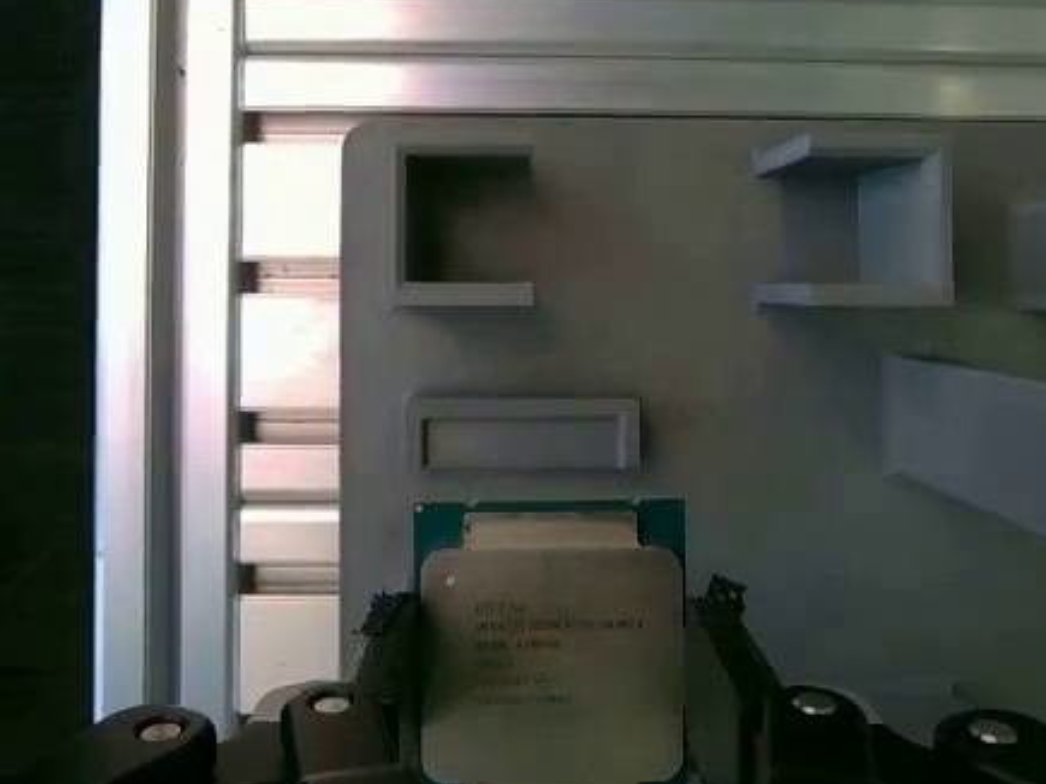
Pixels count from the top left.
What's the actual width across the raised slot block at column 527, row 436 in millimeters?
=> 18
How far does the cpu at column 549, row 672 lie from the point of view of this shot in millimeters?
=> 150
